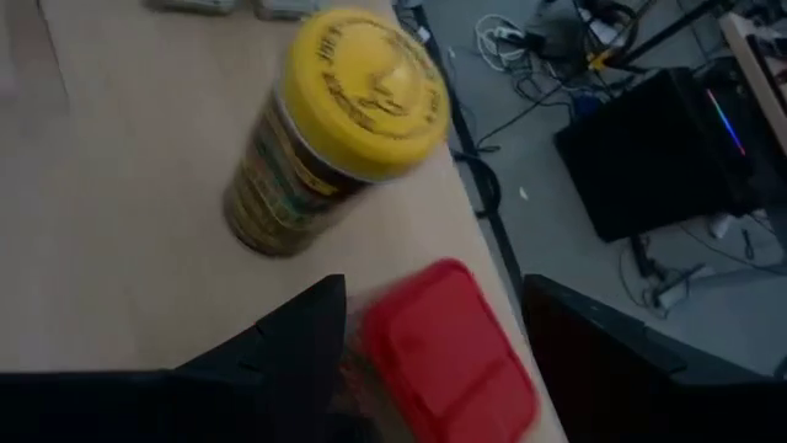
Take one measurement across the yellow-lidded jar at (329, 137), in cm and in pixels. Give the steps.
Physical size ≈ 4.6 cm
Edges: (262, 109), (408, 172)
Apparent size = √((408 - 262)² + (172 - 109)²) = 159 px
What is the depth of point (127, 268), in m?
0.158
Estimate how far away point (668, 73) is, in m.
1.527
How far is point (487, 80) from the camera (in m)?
1.875
